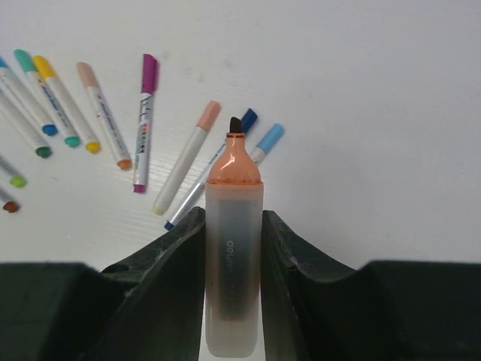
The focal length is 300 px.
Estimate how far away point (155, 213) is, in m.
0.283
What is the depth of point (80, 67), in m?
0.300
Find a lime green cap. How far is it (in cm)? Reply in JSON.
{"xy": [19, 182], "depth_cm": 29.0}
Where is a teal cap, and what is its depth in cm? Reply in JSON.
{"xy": [24, 58], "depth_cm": 30.7}
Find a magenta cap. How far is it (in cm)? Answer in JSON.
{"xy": [151, 64], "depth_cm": 29.7}
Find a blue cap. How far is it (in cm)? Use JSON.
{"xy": [273, 135], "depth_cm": 28.2}
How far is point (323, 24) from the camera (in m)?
0.303
